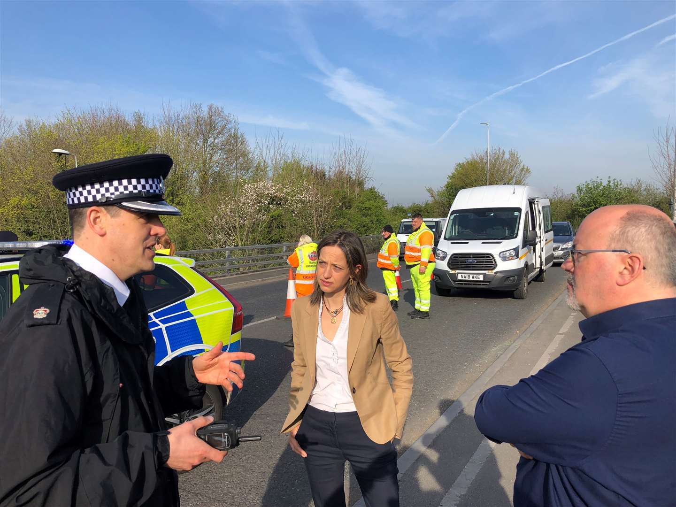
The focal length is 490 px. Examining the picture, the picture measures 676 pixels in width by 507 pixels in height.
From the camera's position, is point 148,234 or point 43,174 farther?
point 43,174

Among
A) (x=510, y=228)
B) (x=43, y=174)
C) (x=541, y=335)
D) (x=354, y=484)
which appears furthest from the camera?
(x=43, y=174)

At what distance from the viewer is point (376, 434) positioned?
2.48m

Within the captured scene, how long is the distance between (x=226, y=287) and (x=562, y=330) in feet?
30.5

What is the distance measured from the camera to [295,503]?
3449 mm

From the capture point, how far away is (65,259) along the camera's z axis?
1.49 metres

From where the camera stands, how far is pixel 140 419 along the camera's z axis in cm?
151

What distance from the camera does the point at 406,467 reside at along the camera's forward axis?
3.88 meters

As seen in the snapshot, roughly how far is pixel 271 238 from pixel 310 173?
6.95 m

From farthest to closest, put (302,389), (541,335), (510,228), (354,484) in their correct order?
(510,228) → (541,335) → (354,484) → (302,389)

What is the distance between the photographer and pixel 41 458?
3.92 ft

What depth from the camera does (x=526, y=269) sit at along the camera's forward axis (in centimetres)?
1249

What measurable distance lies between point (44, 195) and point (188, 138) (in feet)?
36.1

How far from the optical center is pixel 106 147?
2162 centimetres

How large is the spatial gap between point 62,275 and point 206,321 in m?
3.03

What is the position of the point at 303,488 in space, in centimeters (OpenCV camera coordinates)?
(-26, 174, 365)

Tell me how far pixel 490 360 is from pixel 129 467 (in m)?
6.28

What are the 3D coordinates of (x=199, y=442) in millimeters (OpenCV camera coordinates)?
(-402, 547, 1424)

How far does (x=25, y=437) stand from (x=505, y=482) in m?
3.44

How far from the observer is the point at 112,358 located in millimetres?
1429

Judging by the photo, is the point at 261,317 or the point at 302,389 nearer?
the point at 302,389

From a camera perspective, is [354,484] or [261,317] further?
[261,317]

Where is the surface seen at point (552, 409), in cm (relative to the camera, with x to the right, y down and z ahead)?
(61, 44, 139)
